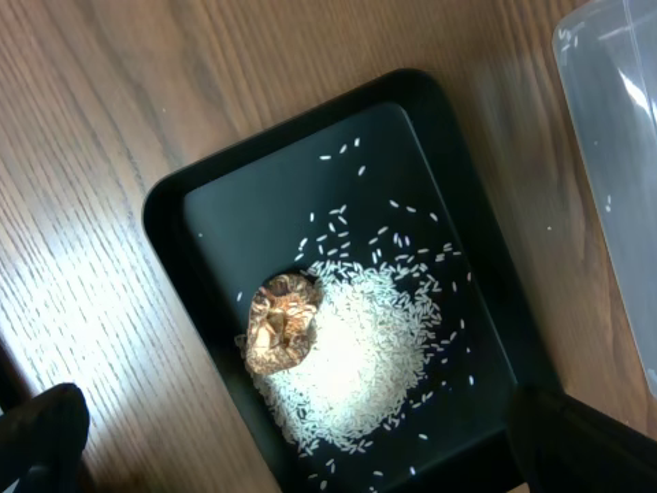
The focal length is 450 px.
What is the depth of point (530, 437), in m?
0.087
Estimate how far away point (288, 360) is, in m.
0.275
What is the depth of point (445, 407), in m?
0.316
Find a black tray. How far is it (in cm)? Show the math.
Pixel: (229, 207)
Edges: (226, 384), (507, 254)
Size in the image = √((507 − 226)² + (384 − 254)²) = 310 px
Real size ≈ 19.4 cm
Depth = focal length × real size ÷ size in the image = 450 × 19.4 ÷ 310 = 28.2 cm
